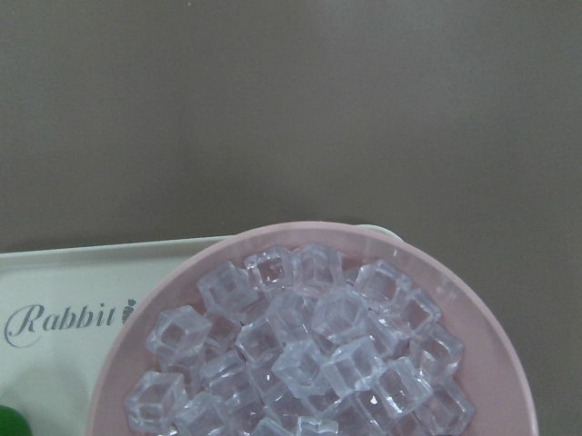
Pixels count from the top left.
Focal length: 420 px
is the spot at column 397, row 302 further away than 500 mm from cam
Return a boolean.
false
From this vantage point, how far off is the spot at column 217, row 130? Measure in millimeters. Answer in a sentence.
The spot at column 217, row 130 has a depth from the camera of 306 mm.
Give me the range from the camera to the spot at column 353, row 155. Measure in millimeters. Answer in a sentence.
The depth at the spot at column 353, row 155 is 306 mm.
